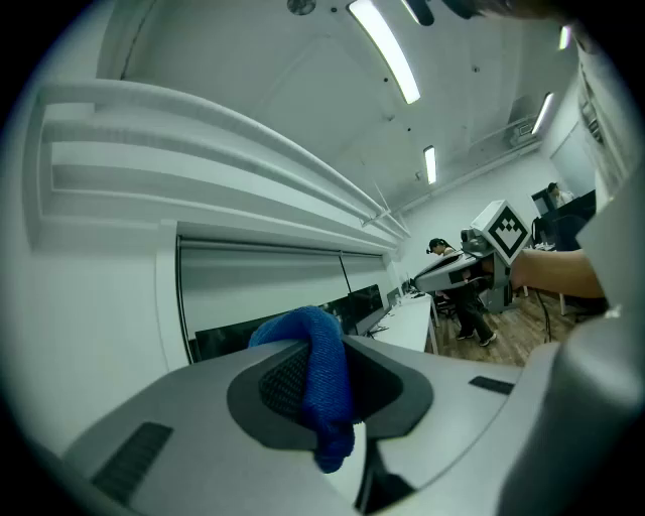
How far away from the viewer does the point at x=455, y=220 sit in m?
Answer: 3.08 m
Tell me how far into the scene the point at x=416, y=197 sits, measured from the camera. Report lengths in m.
Answer: 3.80 m
The point at x=330, y=284 — depth in m?
Answer: 1.78 m
From this vantage point, how far off is the point at x=405, y=149 in m?
Answer: 2.27 m
How far is the point at x=220, y=151 away from the point at x=223, y=275 in m?
Answer: 0.78 m
is the point at x=278, y=197 closer than 2 m to the camera
Answer: yep
